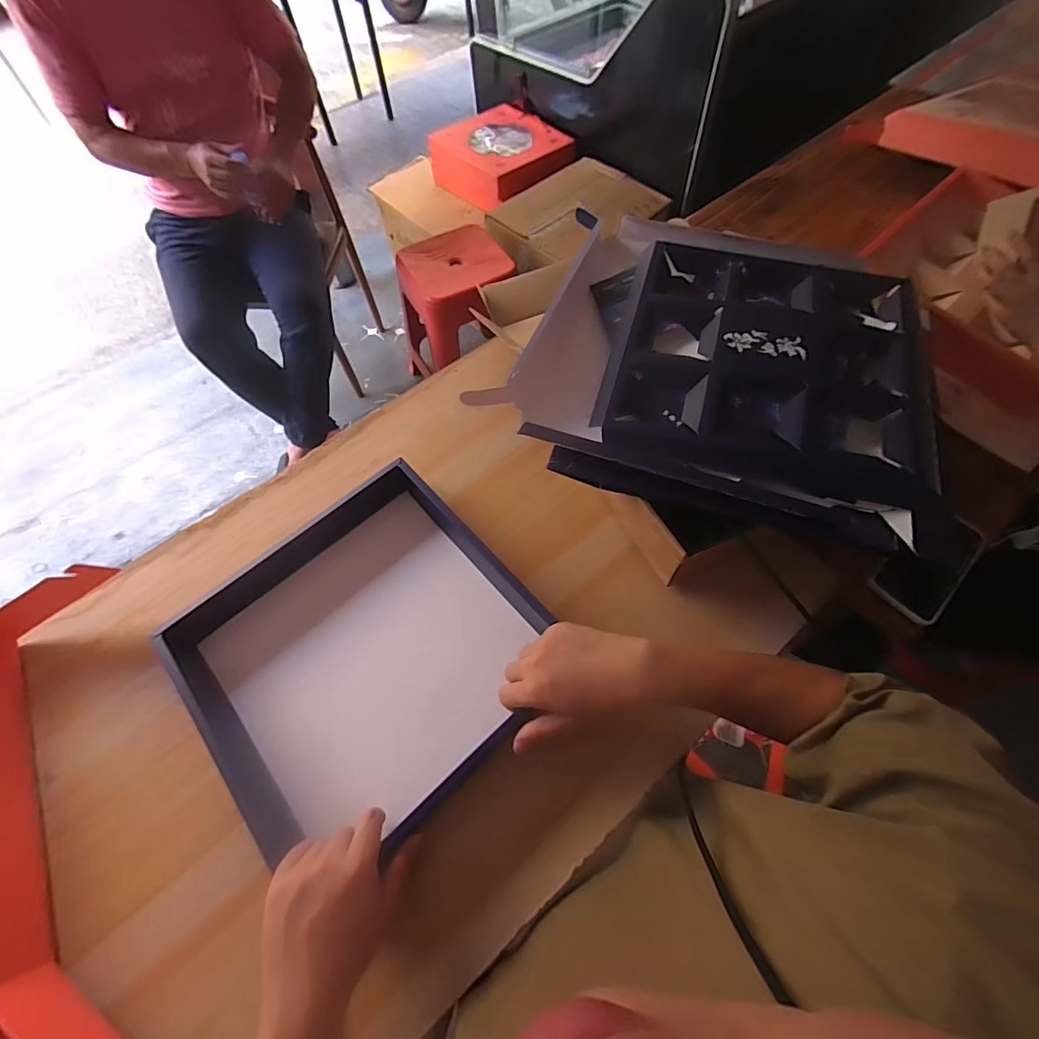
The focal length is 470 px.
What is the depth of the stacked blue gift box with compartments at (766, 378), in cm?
54.8
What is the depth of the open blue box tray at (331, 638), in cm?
54.7
